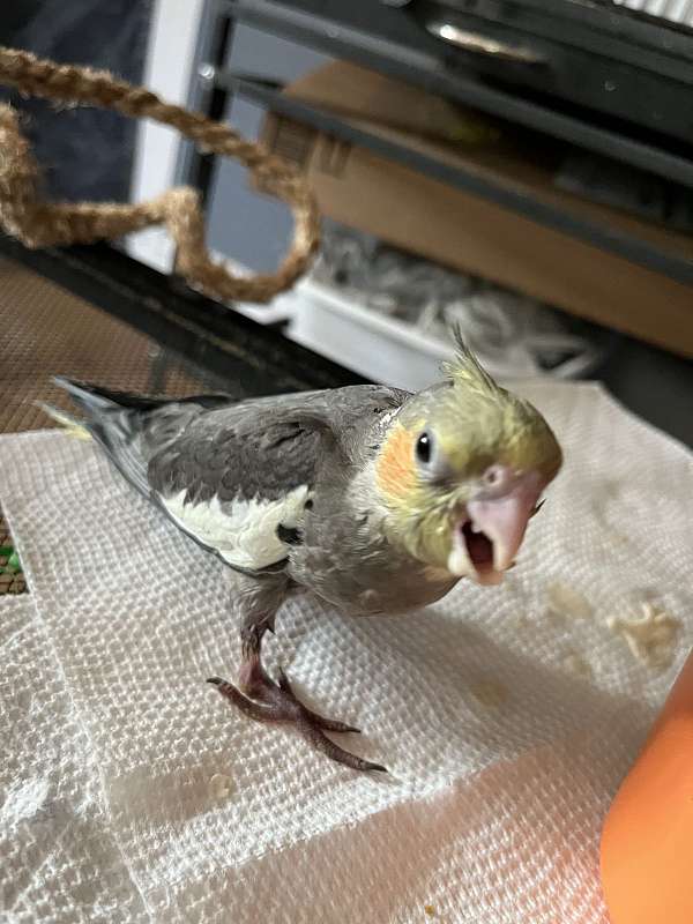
The range from the camera to the cockatiel near <336, 500> is 36 cm.
